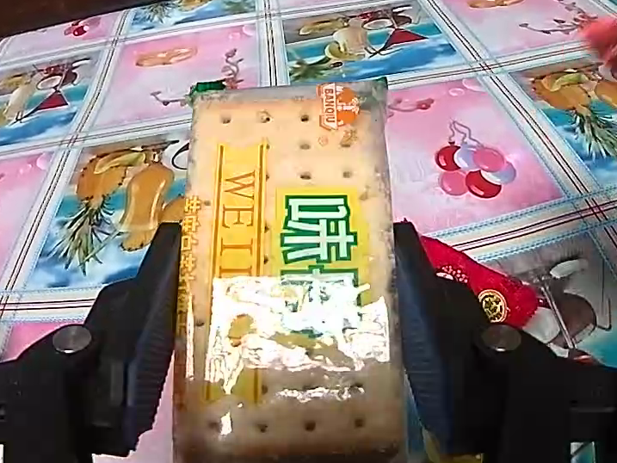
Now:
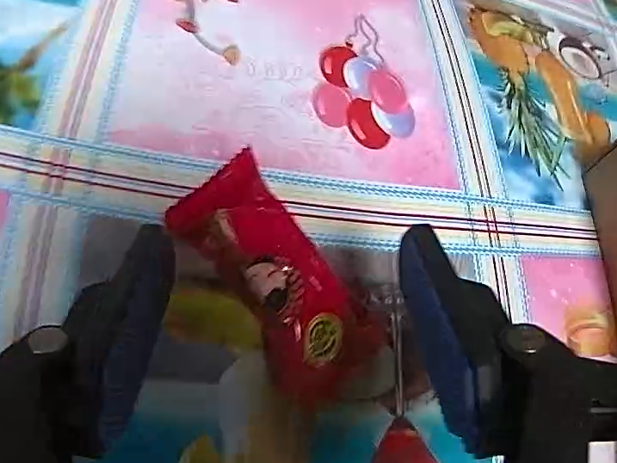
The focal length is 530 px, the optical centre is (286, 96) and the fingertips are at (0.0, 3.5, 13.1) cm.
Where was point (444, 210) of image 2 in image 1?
[556, 213]
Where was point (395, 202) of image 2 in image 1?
[519, 222]
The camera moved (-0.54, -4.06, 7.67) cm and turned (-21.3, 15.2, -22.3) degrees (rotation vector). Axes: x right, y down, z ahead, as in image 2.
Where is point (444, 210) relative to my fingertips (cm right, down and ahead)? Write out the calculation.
In image 1: (556, 213)
Lens distortion: too large to triangulate
Estimated depth ≈ 17.7 cm
Right of the camera ≈ 5.5 cm
Down from the camera ≈ 4.0 cm
From the fingertips = (right, down, depth) - fingertips = (5.5, 4.0, 17.7) - (0.0, 3.5, 13.1) = (5.5, 0.5, 4.6) cm
If I closed now, would that point be between the fingertips? no
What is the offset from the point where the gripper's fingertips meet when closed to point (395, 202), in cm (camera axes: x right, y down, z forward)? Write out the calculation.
In image 1: (519, 222)
Lens distortion: too large to triangulate
Estimated depth ≈ 17.3 cm
Right of the camera ≈ 3.7 cm
Down from the camera ≈ 3.6 cm
From the fingertips = (right, down, depth) - fingertips = (3.7, 3.6, 17.3) - (0.0, 3.5, 13.1) = (3.7, 0.1, 4.2) cm
If I closed now, would that point be between the fingertips? no
